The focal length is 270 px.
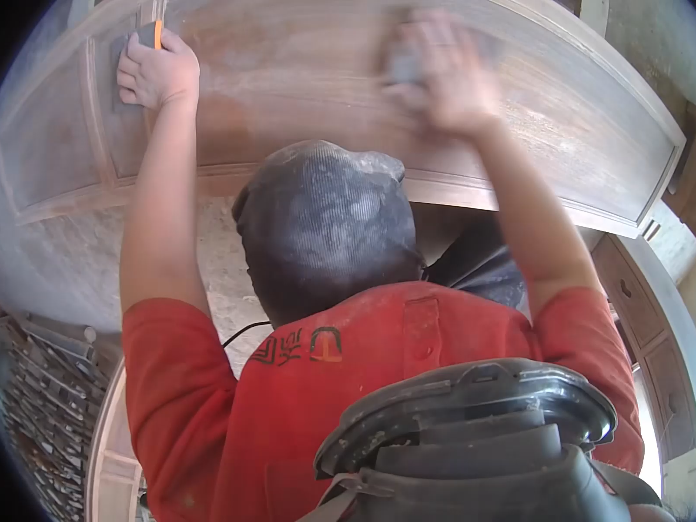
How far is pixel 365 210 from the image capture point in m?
0.204

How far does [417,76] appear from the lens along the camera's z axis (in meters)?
0.237

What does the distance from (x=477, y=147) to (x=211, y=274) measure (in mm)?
737

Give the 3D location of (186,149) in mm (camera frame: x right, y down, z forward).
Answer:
(-174, -117, 228)

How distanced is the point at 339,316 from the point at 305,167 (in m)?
0.116

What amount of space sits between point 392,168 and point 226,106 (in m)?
0.224

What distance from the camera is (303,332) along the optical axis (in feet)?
0.643

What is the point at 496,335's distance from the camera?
0.560 ft

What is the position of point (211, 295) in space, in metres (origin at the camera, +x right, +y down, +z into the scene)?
(-0.448, 0.109, 0.787)

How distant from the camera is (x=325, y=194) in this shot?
189mm

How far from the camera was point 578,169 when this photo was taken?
1.046ft

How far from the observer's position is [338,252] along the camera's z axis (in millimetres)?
206

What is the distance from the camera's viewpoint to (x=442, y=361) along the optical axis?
0.552 ft

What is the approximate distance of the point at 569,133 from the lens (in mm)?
275

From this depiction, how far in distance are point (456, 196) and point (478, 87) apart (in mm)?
169

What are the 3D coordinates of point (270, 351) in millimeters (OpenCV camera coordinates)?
(-61, 69, 193)
